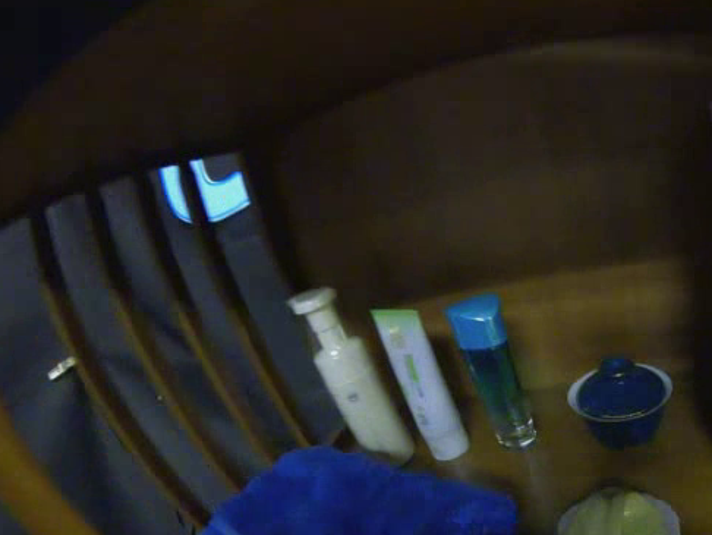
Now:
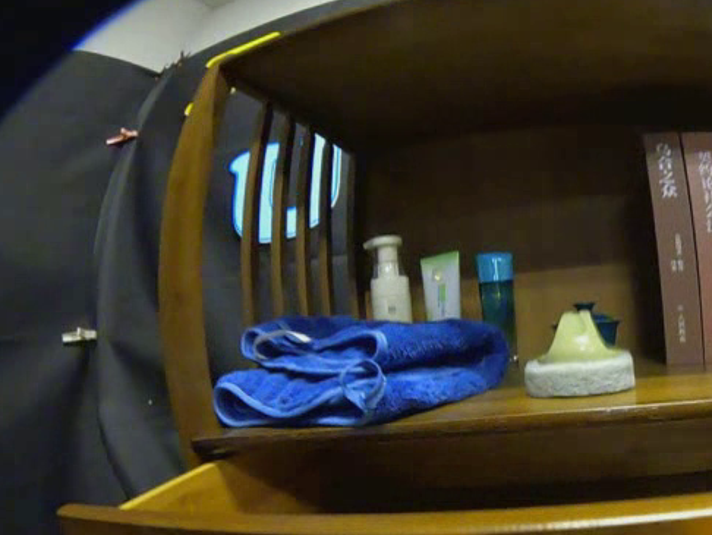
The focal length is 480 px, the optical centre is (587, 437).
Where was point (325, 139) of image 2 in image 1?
[185, 161]
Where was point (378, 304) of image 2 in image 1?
[334, 388]
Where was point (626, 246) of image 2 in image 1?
[678, 234]
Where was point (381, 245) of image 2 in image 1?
[311, 310]
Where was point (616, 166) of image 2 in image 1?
[652, 105]
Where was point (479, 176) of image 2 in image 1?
[431, 140]
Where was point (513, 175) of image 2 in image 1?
[483, 131]
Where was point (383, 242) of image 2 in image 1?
[311, 306]
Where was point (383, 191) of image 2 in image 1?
[295, 186]
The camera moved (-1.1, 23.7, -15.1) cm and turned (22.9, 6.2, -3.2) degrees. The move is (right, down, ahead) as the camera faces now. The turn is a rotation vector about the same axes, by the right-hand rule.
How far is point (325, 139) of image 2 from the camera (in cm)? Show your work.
Same point in image 1: (185, 161)
Lens distortion: too large to triangulate
Depth by eye ≈ 40.2 cm
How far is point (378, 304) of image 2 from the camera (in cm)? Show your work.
Same point in image 1: (334, 388)
Lens distortion: too large to triangulate
Depth by eye ≈ 45.7 cm
